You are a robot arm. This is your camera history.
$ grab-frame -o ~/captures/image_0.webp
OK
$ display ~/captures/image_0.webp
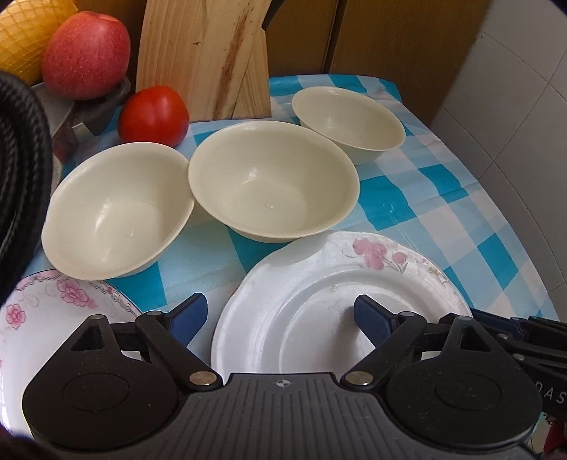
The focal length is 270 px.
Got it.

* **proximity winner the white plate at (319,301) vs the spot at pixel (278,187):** the white plate at (319,301)
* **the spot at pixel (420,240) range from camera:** 21.8 cm
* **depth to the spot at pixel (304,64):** 34.3 cm
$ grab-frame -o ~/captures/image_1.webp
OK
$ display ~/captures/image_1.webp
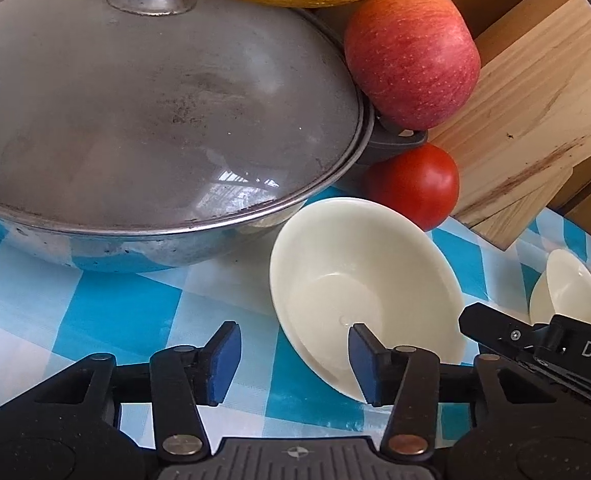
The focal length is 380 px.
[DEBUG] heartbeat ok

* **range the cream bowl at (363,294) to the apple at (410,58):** 13.0 cm
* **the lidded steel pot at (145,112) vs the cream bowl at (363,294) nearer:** the lidded steel pot
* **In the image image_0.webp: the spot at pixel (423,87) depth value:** 45.7 cm
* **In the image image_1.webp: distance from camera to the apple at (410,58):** 17.1 cm
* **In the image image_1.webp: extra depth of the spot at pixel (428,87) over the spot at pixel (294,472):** 12.5 cm
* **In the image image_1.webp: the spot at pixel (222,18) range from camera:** 17.2 cm
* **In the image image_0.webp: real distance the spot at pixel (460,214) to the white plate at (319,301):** 20.1 cm
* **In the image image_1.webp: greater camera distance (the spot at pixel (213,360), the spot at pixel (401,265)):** the spot at pixel (401,265)
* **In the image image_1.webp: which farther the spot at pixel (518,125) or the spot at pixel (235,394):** the spot at pixel (518,125)
